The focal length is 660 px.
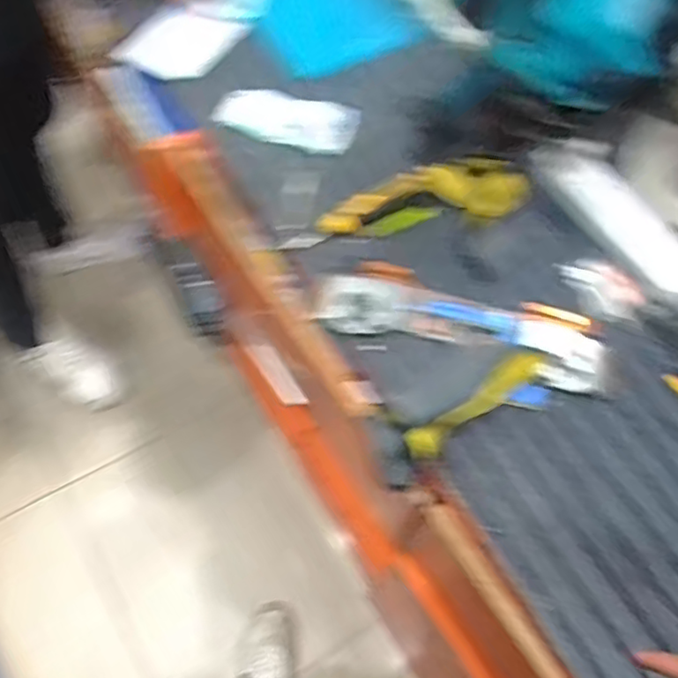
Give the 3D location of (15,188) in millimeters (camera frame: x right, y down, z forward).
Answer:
(-713, -330, 1460)

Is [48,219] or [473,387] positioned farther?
[48,219]

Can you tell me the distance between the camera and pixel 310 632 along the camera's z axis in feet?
4.49

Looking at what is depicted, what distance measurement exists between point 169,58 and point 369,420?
2.246 ft

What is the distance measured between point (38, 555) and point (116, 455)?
288 millimetres

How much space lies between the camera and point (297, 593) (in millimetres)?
1444

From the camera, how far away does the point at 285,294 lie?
0.84 metres

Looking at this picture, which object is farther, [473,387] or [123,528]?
[123,528]

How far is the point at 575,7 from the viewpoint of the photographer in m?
0.73

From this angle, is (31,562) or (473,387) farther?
(31,562)

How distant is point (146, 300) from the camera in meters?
1.60

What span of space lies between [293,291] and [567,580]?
0.46 meters

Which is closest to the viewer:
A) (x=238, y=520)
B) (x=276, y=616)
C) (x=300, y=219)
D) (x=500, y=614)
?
(x=500, y=614)

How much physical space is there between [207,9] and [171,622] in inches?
46.36

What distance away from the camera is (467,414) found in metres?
0.74

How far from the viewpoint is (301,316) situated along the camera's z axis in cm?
81.8

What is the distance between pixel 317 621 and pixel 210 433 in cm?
51.7

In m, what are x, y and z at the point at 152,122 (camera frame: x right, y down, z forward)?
(-0.307, -0.353, 1.101)

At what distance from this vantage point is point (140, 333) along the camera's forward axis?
5.253ft

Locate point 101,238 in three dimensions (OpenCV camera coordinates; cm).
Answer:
(-56.1, -23.6, 156.5)

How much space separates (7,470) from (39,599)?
338 mm

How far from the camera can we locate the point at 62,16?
121.4 cm

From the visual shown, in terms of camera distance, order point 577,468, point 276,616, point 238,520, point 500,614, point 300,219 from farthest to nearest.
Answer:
point 238,520
point 276,616
point 300,219
point 577,468
point 500,614
